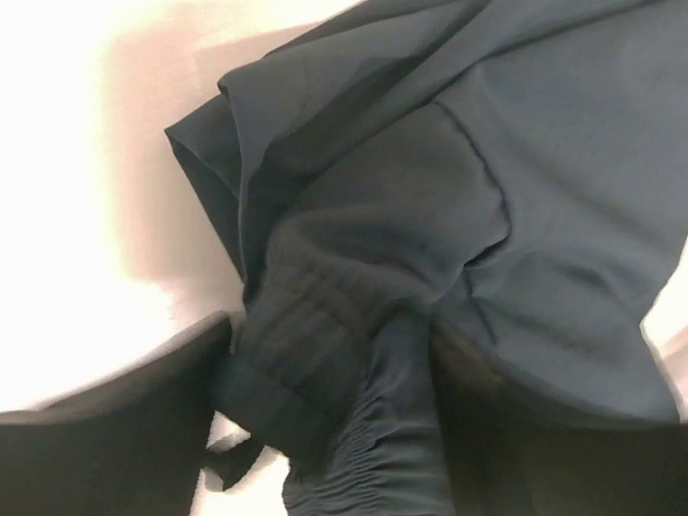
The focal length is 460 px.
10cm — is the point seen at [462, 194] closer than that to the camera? No.
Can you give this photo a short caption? A crumpled dark grey garment lies on a pale surface in front of the gripper.
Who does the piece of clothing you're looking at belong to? I can't tell who owns it from this photo.
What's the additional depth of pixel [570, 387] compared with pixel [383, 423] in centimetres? About 3.6cm.
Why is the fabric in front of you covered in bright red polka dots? It isn't; the fabric is plain, with no polka dots on it.
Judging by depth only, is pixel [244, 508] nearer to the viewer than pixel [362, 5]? No.
